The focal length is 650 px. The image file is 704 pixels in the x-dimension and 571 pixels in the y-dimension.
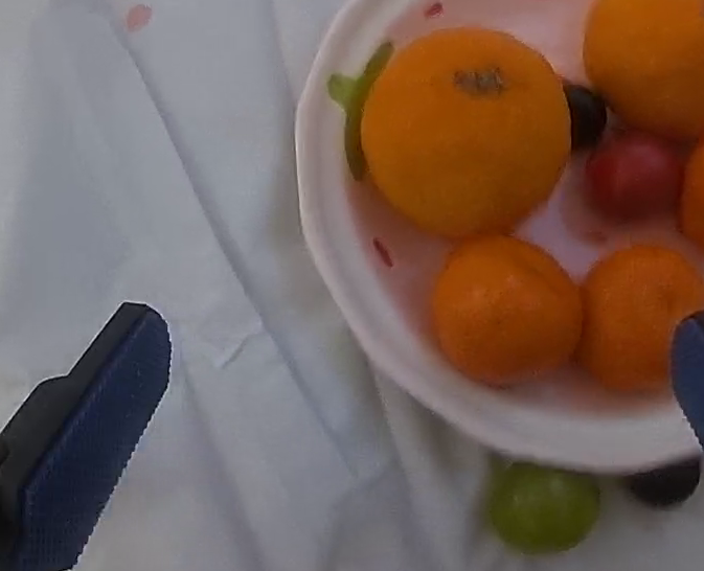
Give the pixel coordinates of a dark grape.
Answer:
(666, 480)

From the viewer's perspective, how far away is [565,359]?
17.5cm

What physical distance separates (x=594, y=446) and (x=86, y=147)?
0.576 feet

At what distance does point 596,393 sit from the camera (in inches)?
7.24

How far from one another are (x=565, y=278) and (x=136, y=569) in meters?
0.146

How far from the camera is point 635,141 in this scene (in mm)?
191

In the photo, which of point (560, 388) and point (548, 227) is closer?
point (560, 388)

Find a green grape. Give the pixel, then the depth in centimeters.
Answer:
(543, 506), 16.9 centimeters

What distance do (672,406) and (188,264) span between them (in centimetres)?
15.1

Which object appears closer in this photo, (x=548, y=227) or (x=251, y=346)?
(x=251, y=346)

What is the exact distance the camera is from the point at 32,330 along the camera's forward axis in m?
0.174

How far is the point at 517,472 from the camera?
6.91 inches

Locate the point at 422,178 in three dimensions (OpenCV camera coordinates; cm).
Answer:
(1.9, -2.9, 17.1)

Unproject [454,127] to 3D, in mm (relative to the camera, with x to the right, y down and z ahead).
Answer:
(27, -41, 162)

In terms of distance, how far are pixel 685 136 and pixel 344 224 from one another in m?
0.117

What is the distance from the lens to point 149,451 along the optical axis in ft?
0.566

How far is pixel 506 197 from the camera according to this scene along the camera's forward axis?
171 mm

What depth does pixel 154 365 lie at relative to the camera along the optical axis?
0.380ft

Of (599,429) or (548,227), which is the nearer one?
(599,429)
